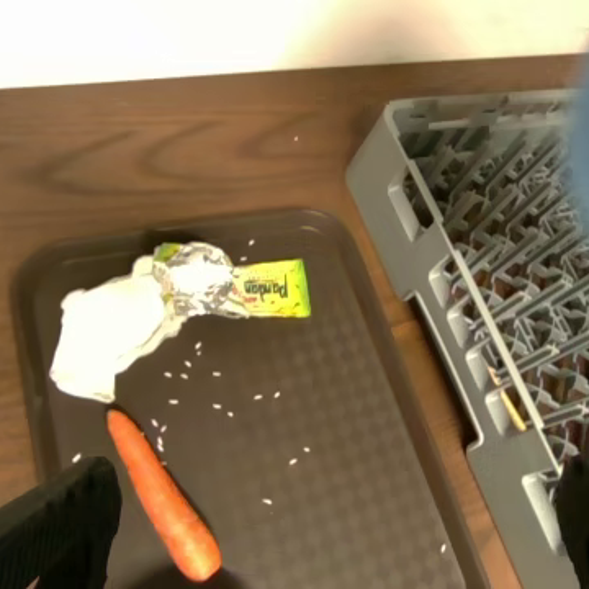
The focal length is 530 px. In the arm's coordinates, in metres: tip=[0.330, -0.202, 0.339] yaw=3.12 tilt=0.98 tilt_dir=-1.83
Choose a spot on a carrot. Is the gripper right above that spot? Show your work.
Carrot: at (182, 530)
Where the gripper would land: (182, 547)
Offset right in the image ≈ -0.001 m
Offset up in the image ≈ 0.011 m
Image right, in the arm's axes = (cos(yaw), sin(yaw)) = (cos(3.12), sin(3.12)) = (-1.000, 0.022)
Image up, in the arm's axes = (-sin(yaw), cos(yaw)) = (-0.022, -1.000)
Move = offset right · image right + offset up · image up = -0.001 · (-1.000, 0.022) + 0.011 · (-0.022, -1.000) = (0.001, -0.011) m
Goal = tip + move = (0.330, -0.202) + (0.001, -0.011) = (0.331, -0.213) m
Distance to move = √(0.001² + (-0.011)²) = 0.011 m
Lined up (within 0.02 m)? 0.011 < 0.02, so yes
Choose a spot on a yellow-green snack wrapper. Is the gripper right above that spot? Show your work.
Yellow-green snack wrapper: at (269, 293)
Where the gripper would land: (182, 547)
Offset right in the image ≈ 0.048 m
Offset up in the image ≈ 0.211 m
Image right, in the arm's axes = (cos(yaw), sin(yaw)) = (cos(3.12), sin(3.12)) = (-1.000, 0.022)
Image up, in the arm's axes = (-sin(yaw), cos(yaw)) = (-0.022, -1.000)
Move = offset right · image right + offset up · image up = 0.048 · (-1.000, 0.022) + 0.211 · (-0.022, -1.000) = (-0.053, -0.210) m
Goal = tip + move = (0.330, -0.202) + (-0.053, -0.210) = (0.277, -0.412) m
Distance to move = √((-0.053)² + (-0.210)²) = 0.217 m
Lined up (within 0.02 m)? 0.217 ≥ 0.02, so no
